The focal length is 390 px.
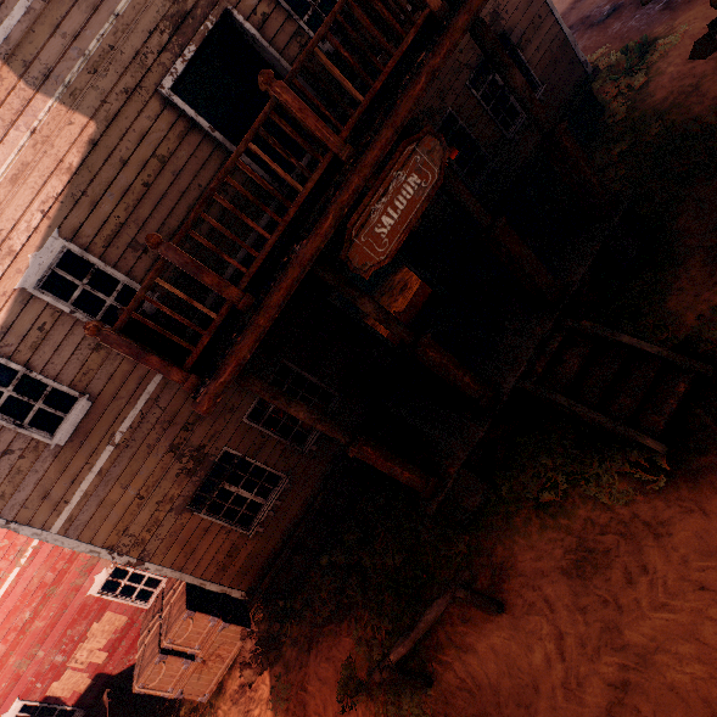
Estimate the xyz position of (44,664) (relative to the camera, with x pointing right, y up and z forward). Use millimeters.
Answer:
(-7906, -7687, 9503)

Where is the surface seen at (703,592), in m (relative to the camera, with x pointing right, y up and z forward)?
(3.48, -2.37, 3.97)

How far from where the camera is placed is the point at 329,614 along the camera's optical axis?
300 inches

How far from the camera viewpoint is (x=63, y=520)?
6505 mm

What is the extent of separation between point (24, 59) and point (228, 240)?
3.40m

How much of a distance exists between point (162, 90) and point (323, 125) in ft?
11.9

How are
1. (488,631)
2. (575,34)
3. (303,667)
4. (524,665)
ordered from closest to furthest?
(524,665) < (488,631) < (303,667) < (575,34)

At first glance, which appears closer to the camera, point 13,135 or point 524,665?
point 524,665

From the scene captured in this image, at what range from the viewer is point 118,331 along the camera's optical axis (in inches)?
143

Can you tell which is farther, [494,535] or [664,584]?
[494,535]

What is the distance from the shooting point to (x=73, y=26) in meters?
5.46

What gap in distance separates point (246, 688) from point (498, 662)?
6283 millimetres

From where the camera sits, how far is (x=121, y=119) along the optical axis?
5.86 metres

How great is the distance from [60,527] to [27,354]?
301cm

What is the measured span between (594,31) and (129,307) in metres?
16.2

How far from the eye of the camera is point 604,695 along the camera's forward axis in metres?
4.08

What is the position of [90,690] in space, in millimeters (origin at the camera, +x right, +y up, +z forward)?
(-7153, -8867, 10089)

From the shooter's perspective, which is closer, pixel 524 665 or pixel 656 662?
pixel 656 662

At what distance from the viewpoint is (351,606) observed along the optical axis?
7342mm

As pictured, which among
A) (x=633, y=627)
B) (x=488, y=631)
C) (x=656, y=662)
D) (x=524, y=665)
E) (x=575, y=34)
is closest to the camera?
(x=656, y=662)

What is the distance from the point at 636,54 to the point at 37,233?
13.6 meters

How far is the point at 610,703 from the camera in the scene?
13.2 feet

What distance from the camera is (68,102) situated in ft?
18.3
